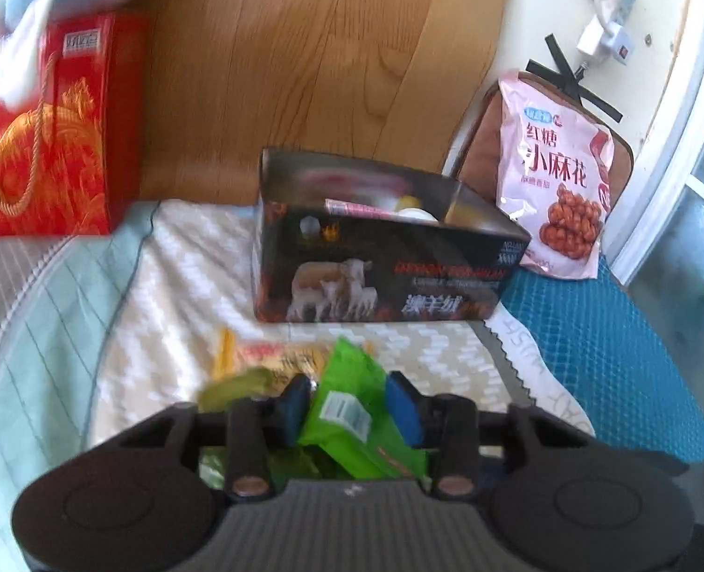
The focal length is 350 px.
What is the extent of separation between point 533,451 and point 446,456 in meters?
0.021

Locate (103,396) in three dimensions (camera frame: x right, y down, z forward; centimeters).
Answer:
(-13.2, 5.7, 14.2)

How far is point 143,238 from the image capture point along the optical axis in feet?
0.825

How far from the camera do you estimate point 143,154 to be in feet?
0.995

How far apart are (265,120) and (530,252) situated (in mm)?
326

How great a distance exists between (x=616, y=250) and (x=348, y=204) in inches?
21.40

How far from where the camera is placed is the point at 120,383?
152 mm

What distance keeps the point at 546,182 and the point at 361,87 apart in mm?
224

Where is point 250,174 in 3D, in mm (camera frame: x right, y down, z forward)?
(-112, -124, 359)

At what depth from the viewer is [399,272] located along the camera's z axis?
8.81 inches

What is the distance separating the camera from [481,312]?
0.277 metres

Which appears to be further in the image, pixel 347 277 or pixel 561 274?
pixel 561 274

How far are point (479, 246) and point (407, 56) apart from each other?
22.3cm

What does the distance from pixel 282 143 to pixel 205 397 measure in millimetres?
303

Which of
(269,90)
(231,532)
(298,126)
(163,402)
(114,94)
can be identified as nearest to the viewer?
(231,532)

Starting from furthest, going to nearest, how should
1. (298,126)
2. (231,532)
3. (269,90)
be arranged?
1. (298,126)
2. (269,90)
3. (231,532)

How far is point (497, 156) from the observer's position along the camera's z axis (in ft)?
1.262

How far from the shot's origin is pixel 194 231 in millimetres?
276

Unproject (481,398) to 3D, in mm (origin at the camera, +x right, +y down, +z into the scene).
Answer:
(87, 74, 212)

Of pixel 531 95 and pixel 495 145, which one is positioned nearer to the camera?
pixel 531 95

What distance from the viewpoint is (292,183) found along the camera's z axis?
289 mm

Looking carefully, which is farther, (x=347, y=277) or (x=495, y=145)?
(x=495, y=145)

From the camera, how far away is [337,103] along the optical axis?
331 mm
